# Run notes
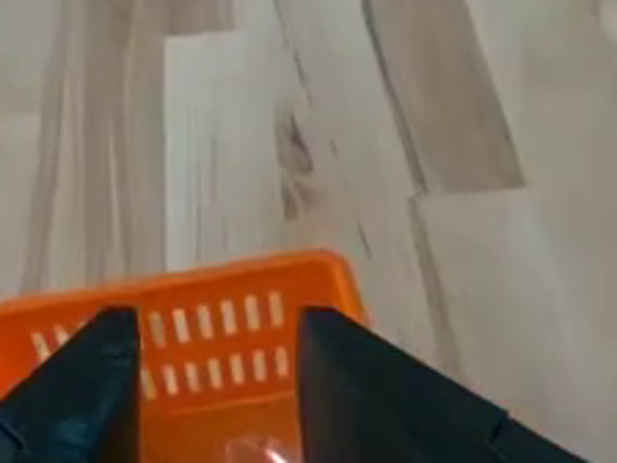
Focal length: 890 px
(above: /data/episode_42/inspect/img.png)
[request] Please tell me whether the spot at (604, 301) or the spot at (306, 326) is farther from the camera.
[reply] The spot at (604, 301).
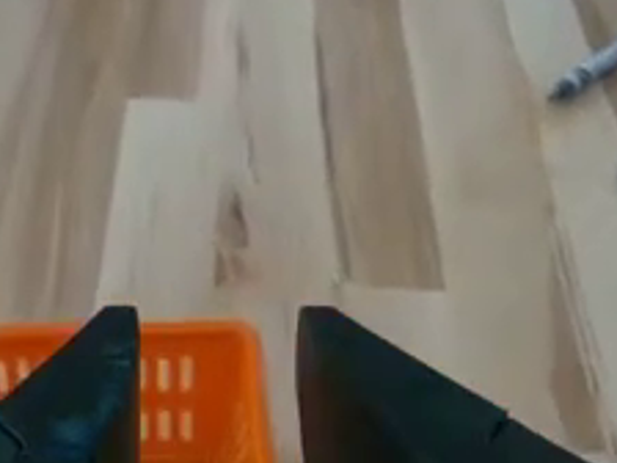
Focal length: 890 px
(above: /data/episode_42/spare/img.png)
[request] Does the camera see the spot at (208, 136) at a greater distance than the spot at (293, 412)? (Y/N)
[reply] Y.
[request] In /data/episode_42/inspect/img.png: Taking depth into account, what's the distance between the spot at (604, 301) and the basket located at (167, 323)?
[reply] Around 14.6 centimeters.
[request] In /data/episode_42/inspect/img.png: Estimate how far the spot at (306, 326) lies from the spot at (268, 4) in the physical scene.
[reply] Around 32.5 centimeters.
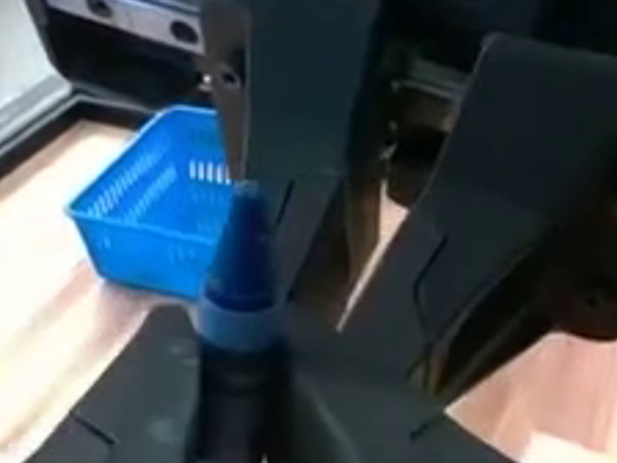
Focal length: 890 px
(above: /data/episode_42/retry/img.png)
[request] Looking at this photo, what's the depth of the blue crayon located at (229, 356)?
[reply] Around 8.9 centimeters.
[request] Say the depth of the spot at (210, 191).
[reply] Around 64.3 centimeters.
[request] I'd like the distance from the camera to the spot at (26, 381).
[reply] Around 47.9 centimeters.
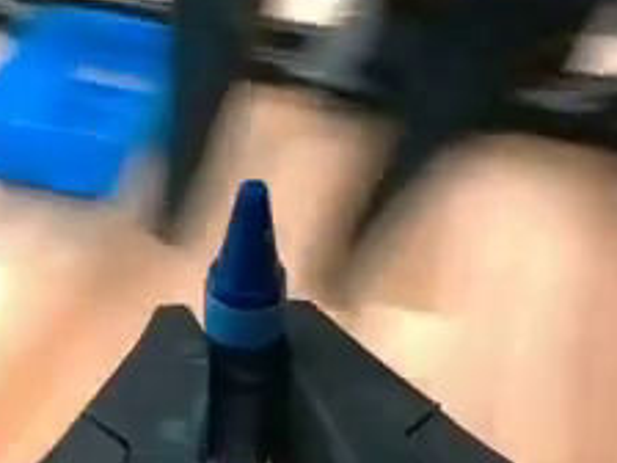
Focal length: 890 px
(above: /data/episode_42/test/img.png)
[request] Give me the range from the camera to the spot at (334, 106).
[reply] Around 65.5 centimeters.
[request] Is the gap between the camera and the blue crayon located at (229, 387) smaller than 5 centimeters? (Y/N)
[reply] N.
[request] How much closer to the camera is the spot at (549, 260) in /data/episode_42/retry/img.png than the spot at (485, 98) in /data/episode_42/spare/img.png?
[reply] 29.4 centimeters.
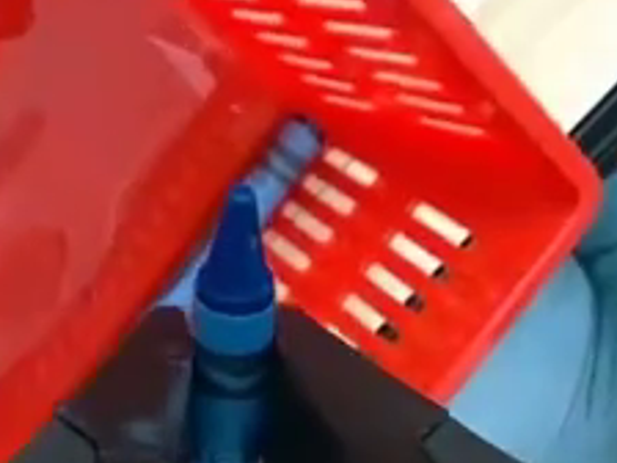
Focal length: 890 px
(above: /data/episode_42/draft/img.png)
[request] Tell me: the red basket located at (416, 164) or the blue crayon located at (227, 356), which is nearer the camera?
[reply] The blue crayon.
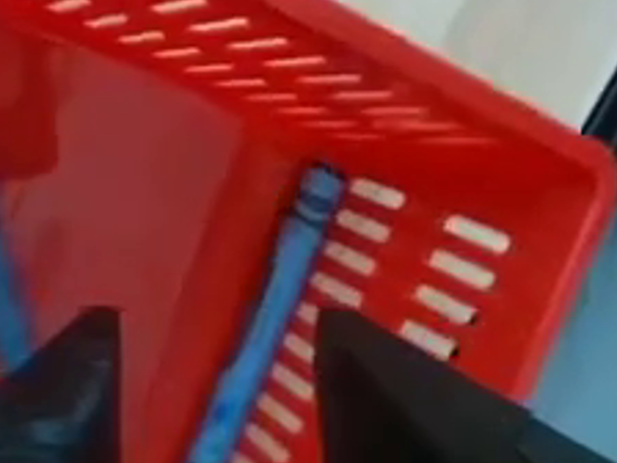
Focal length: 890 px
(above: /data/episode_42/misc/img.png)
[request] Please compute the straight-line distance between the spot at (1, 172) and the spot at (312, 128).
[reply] Around 5.9 centimeters.
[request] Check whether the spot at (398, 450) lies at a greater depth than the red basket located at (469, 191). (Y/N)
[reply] N.
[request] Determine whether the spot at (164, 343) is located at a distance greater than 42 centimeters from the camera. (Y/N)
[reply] N.
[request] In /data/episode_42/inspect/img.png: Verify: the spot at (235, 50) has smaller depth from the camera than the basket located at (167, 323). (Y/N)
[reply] N.
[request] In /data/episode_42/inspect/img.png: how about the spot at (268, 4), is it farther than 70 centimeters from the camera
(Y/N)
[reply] N.
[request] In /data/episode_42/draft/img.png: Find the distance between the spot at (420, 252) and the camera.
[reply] Around 16.6 centimeters.
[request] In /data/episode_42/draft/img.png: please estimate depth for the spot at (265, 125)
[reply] Around 17.9 centimeters.
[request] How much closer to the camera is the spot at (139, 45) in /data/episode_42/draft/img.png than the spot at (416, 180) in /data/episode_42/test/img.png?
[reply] 2.4 centimeters.
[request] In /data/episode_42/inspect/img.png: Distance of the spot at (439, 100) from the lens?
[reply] Around 36.7 centimeters.
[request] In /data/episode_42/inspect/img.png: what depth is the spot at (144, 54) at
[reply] Around 38.7 centimeters.
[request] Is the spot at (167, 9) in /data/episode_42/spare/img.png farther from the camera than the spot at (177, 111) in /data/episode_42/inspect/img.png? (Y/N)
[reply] Y.
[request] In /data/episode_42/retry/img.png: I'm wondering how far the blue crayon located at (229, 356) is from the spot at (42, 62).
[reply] Around 310.6 centimeters.
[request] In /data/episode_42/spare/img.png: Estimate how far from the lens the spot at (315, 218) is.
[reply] Around 37.0 centimeters.
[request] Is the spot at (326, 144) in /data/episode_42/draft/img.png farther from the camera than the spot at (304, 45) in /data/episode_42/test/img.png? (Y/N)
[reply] N.
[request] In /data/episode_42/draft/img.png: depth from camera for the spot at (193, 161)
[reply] Around 17.5 centimeters.
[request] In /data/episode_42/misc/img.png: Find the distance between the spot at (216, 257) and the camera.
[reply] Around 18.2 centimeters.
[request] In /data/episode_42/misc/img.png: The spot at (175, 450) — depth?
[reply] Around 19.0 centimeters.
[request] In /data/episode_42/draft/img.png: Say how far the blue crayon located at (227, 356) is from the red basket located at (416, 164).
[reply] Around 8.6 centimeters.
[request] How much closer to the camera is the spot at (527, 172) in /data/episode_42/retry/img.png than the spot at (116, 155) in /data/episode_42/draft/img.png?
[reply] 4.6 centimeters.
